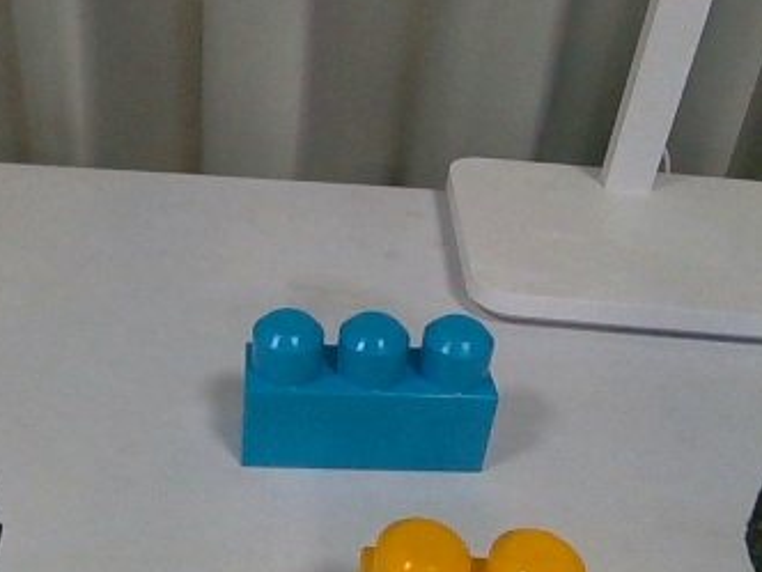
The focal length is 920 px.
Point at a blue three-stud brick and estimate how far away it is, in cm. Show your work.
Pixel: (366, 400)
Edge pixels: (244, 385), (496, 396)
Size in the image = √((496 - 244)² + (396 - 385)²) = 252 px
Real size ≈ 9.4 cm
Depth = focal length · real size / size in the image = 920 · 9.4 / 252 = 34.3 cm
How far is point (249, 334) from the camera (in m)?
0.436
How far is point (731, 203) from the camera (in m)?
0.545
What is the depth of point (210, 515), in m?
0.336
